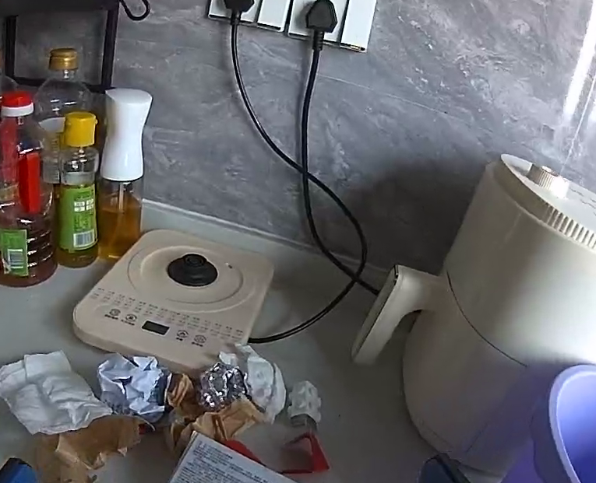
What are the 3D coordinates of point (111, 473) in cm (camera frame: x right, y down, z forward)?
(-14.2, 17.6, 31.6)

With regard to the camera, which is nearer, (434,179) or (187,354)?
(187,354)

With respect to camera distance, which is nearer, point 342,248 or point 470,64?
point 470,64

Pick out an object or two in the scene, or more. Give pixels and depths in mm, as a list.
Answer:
- cream induction hob (176, 288): 503 mm

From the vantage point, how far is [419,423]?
42.8 cm

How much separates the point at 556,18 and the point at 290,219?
1.357 ft

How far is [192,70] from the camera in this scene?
21.06 inches

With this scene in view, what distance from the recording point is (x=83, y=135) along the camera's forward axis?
47.2cm

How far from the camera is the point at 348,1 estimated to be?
47.1 centimetres

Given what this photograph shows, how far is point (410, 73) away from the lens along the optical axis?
0.502 m

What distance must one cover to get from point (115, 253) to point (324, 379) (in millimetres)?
299

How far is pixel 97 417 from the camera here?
0.326 meters

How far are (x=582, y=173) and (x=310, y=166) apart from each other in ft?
1.097

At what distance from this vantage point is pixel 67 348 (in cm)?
42.0

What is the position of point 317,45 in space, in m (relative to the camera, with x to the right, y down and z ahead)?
(0.026, -0.212, 0.488)

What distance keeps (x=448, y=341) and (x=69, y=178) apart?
1.396 ft

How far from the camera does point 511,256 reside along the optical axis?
348 mm
